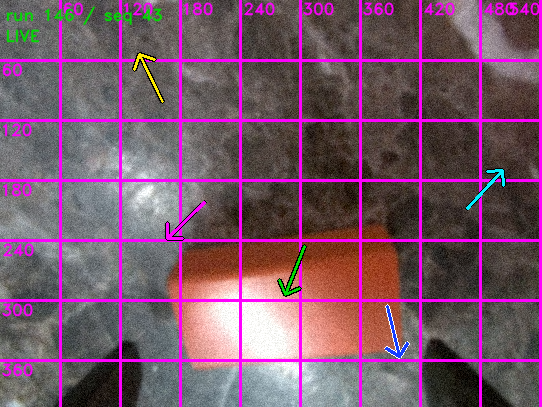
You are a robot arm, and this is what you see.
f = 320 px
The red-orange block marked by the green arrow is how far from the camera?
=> Roughly 0.085 m from the viewpoint.
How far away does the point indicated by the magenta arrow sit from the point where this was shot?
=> Approximately 0.099 m.
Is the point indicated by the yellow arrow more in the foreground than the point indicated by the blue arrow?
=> yep
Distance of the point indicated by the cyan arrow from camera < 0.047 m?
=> nope
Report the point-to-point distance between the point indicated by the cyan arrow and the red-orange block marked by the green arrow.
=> I get 0.066 m.
